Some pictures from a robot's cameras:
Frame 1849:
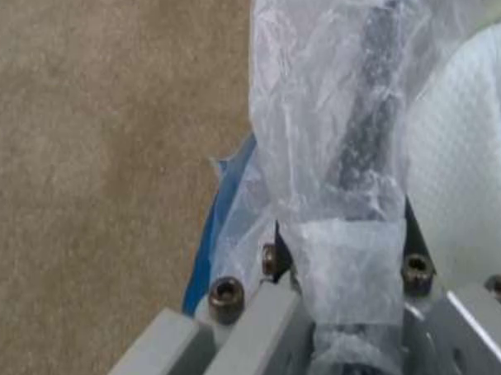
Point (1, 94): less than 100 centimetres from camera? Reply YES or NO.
YES

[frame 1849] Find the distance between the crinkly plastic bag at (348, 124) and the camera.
It's roughly 9.6 centimetres from the lens.

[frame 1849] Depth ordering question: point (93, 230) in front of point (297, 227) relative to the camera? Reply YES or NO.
NO

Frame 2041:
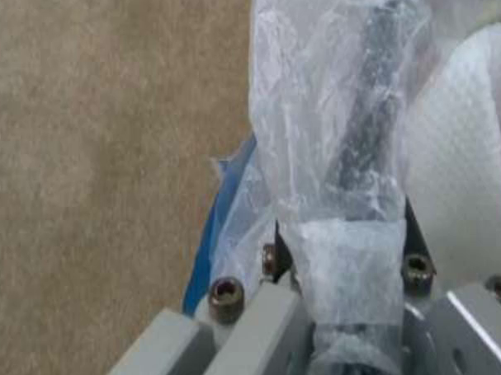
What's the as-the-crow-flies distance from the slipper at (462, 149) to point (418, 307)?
Around 7.3 centimetres.

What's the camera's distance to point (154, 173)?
It's roughly 47.6 centimetres from the lens.

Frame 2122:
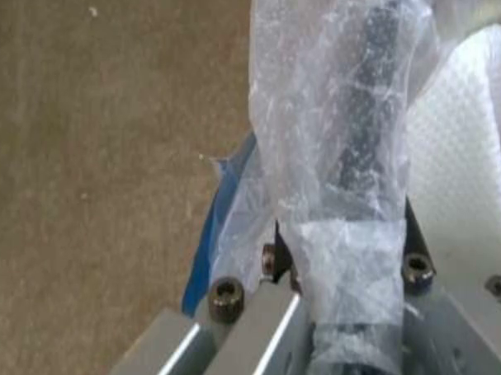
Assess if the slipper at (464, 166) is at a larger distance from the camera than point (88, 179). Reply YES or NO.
NO

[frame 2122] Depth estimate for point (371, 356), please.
8.4 centimetres.

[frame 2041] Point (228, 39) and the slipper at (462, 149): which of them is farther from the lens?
Point (228, 39) lies farther out.

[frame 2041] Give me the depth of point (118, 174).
Approximately 47.1 centimetres.

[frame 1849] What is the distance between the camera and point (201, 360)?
It's roughly 8.5 centimetres from the lens.

